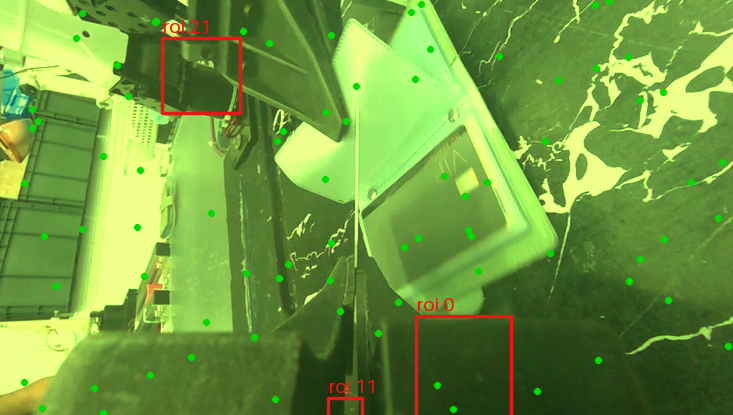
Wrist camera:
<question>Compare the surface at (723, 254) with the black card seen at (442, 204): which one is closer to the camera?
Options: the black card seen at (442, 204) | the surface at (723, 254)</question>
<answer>the surface at (723, 254)</answer>
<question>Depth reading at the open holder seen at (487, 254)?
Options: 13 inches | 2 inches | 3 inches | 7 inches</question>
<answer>7 inches</answer>
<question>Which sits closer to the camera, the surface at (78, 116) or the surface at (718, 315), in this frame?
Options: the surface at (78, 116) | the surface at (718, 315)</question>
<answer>the surface at (718, 315)</answer>
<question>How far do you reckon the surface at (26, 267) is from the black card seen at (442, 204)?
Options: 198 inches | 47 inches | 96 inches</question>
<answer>96 inches</answer>
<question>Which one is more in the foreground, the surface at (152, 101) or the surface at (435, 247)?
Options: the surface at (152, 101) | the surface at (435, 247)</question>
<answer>the surface at (435, 247)</answer>
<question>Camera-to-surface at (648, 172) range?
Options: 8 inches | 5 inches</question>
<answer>5 inches</answer>
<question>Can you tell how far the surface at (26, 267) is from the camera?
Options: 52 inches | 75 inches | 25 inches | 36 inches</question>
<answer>75 inches</answer>
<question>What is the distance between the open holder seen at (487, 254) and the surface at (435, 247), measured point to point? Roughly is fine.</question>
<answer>1 inch.</answer>
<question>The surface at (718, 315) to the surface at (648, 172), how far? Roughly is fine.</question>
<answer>2 inches.</answer>
